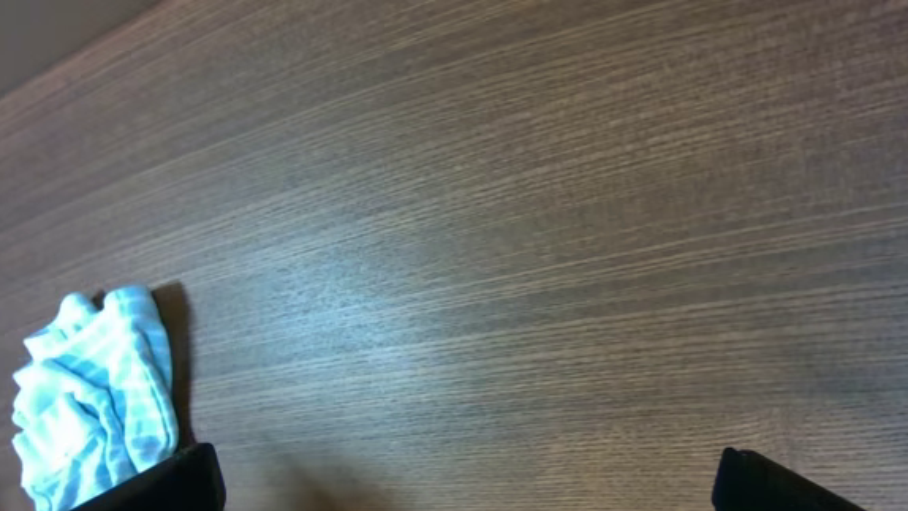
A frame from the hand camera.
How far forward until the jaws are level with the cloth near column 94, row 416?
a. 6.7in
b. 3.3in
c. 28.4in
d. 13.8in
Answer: a
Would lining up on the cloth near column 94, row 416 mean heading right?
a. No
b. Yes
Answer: a
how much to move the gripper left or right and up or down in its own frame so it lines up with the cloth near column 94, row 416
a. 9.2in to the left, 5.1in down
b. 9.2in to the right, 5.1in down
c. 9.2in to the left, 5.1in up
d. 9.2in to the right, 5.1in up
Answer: a
